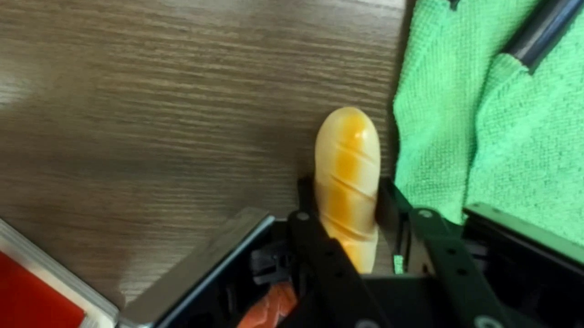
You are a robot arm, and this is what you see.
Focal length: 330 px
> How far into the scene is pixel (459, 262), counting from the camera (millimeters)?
Estimated at 91 mm.
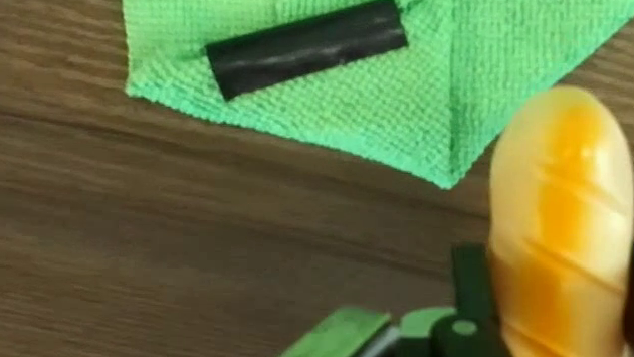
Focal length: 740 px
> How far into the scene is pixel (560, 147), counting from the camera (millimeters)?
Estimated at 142 mm.
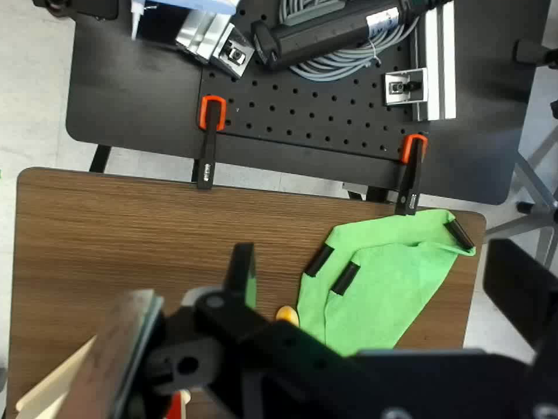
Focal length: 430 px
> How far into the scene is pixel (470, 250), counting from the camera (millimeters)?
Estimated at 604 mm.
